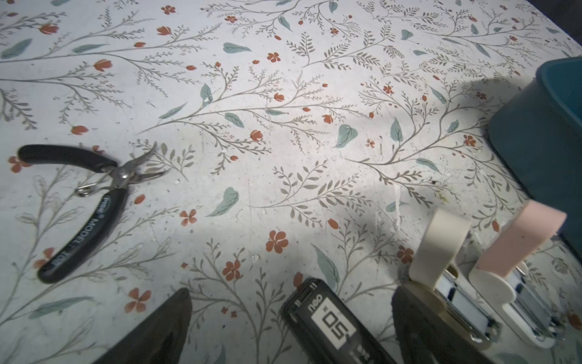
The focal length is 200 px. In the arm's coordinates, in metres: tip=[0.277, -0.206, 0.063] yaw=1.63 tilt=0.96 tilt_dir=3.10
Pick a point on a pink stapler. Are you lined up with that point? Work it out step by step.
Pink stapler: pixel (529, 240)
Where the gripper would land if lowered straight down: (279, 299)
Offset right in the image ≈ 0.140 m
Offset up in the image ≈ 0.027 m
Image right, in the arm's axes = (cos(yaw), sin(yaw)) = (cos(1.63), sin(1.63)) = (-0.059, 0.998)
Image up, in the arm's axes = (-sin(yaw), cos(yaw)) = (-0.998, -0.059)
Move = offset right × image right + offset up × image up = 0.140 × (-0.059, 0.998) + 0.027 × (-0.998, -0.059) = (-0.035, 0.138) m
Target = tip + move = (0.277, -0.206) + (-0.035, 0.138) = (0.242, -0.068) m
Length of the move = √((-0.035)² + 0.138²) = 0.142 m
Lined up (within 0.02 m)? 0.142 ≥ 0.02, so no
